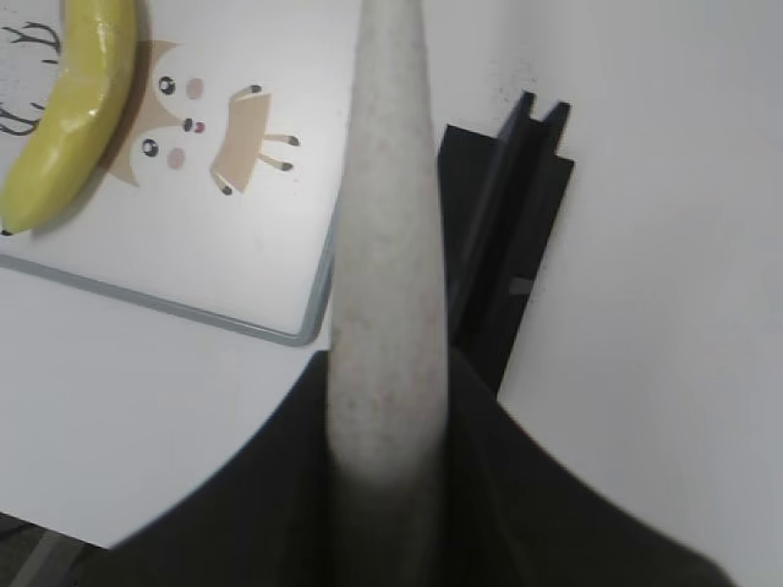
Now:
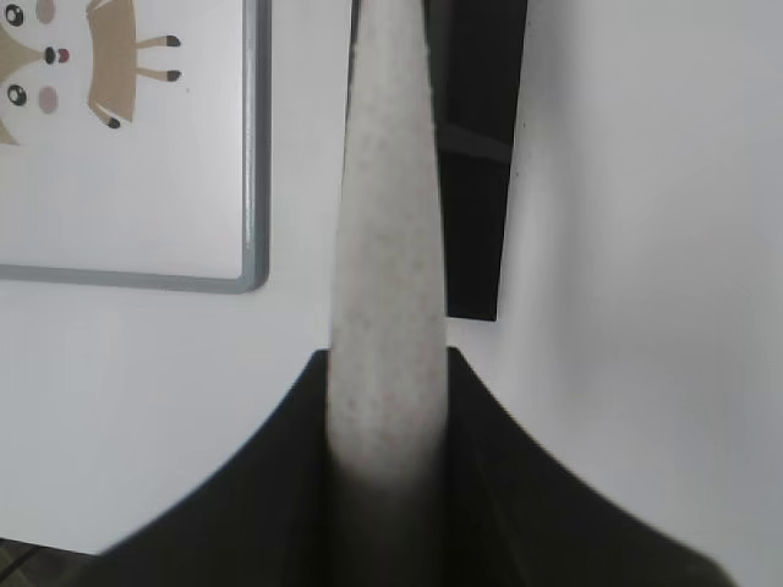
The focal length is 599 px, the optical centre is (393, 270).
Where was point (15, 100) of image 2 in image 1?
[147, 151]
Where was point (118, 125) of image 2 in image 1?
[230, 193]
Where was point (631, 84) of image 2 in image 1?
[628, 260]
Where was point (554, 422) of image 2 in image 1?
hidden
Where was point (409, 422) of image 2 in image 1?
moved
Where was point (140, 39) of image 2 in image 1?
[267, 132]
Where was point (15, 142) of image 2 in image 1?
[136, 184]
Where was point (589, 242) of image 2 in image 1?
[575, 367]
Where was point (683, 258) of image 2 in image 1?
[640, 395]
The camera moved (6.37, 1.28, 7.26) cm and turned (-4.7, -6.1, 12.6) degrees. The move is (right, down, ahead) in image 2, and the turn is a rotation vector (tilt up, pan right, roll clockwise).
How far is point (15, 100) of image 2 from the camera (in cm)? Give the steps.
Match in image 1: (147, 151)
Lens distortion: small
With the camera's turn undone = (147, 151) rotated by (4.7, 6.1, -12.6) degrees = (190, 154)
Disparity in x = 190 - 15 = 175 px
Pixels from centre = 190 - 393 = -203 px
Depth = (focal length · move right - pixels from centre · move ahead) / disparity = (599 · 6.37 - (-203) · 7.26) / 175 = (3815.63 - (-1473.78)) / 175 = 5289.41 / 175 = 30.2 cm
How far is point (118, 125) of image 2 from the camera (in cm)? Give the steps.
Match in image 1: (230, 193)
Lens distortion: small
With the camera's turn undone = (230, 193) rotated by (4.7, 6.1, -12.6) degrees = (277, 176)
Disparity in x = 277 - 118 = 159 px
Pixels from centre = 277 - 393 = -116 px
Depth = (focal length · move right - pixels from centre · move ahead) / disparity = (599 · 6.37 - (-116) · 7.26) / 159 = (3815.63 - (-842.16)) / 159 = 4657.79 / 159 = 29.3 cm
